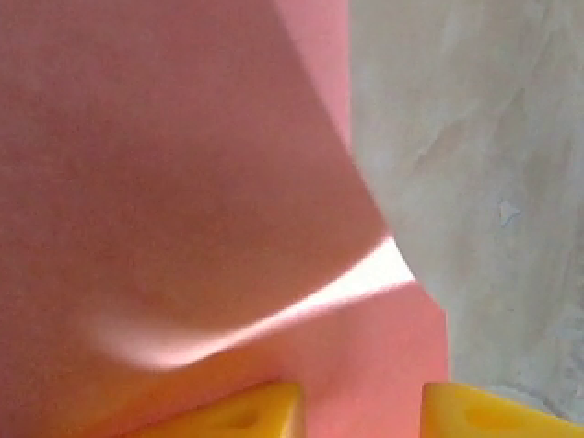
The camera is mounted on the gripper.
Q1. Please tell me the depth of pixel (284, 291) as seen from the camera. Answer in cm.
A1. approx. 9.5 cm

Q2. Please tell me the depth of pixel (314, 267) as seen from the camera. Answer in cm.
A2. approx. 9.9 cm

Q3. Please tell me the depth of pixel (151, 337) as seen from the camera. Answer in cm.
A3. approx. 8.2 cm

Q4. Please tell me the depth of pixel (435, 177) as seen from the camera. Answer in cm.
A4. approx. 14.1 cm

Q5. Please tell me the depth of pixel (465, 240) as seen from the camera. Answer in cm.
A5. approx. 15.9 cm

